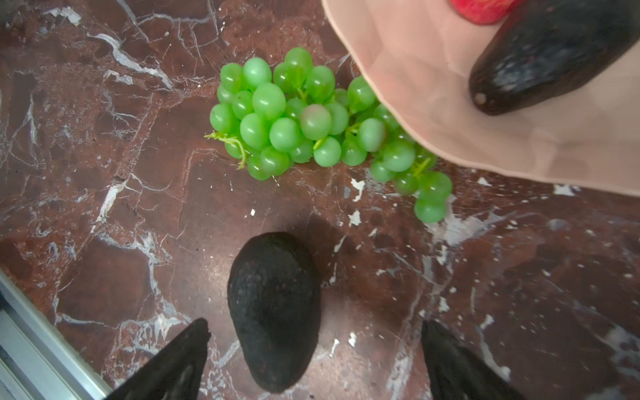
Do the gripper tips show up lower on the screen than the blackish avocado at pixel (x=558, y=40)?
yes
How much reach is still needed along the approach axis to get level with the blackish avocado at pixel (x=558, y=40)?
7.8 cm
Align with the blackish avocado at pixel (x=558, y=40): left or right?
right
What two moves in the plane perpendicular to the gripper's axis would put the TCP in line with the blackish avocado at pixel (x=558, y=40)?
right: 13.1 cm, up: 10.5 cm
